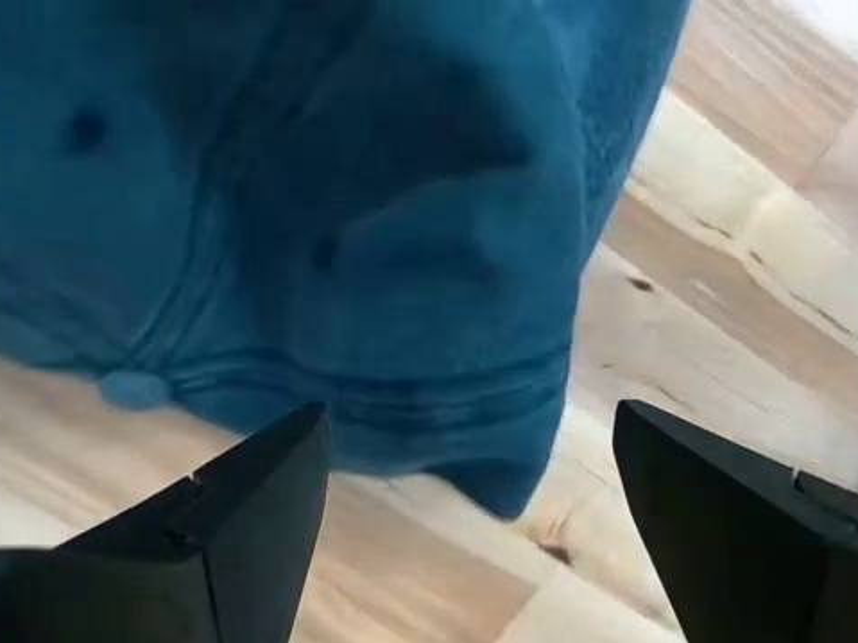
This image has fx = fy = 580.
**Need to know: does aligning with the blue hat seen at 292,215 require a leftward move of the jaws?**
yes

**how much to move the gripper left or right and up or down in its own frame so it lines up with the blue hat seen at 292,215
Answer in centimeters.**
4.1 cm to the left, then 3.3 cm up

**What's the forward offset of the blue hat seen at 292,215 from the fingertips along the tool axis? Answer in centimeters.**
approx. 3.3 cm

